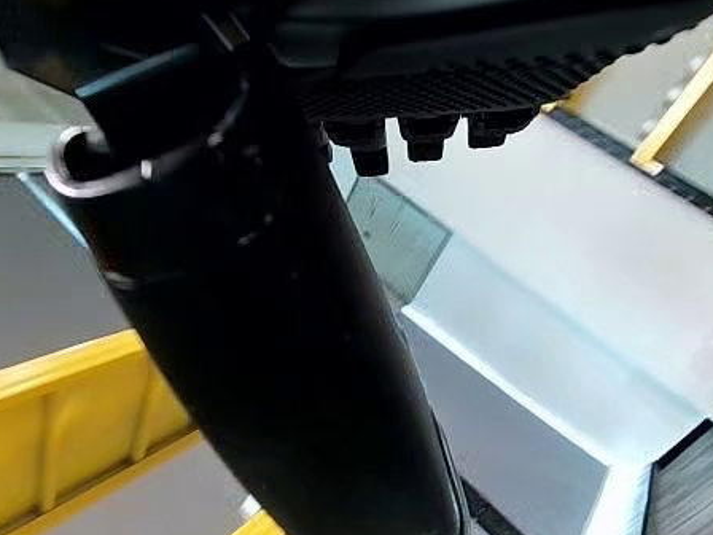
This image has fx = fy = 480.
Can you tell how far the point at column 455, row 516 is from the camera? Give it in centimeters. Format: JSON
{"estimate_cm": 8.1}

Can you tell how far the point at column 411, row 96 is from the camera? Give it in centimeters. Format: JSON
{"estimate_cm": 6.8}

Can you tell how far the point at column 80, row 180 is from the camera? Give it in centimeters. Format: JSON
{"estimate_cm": 5.1}

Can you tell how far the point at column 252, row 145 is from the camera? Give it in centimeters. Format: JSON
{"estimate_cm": 5.0}

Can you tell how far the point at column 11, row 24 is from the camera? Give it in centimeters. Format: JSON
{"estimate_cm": 5.0}

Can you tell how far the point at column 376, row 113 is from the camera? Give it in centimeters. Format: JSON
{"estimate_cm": 7.4}

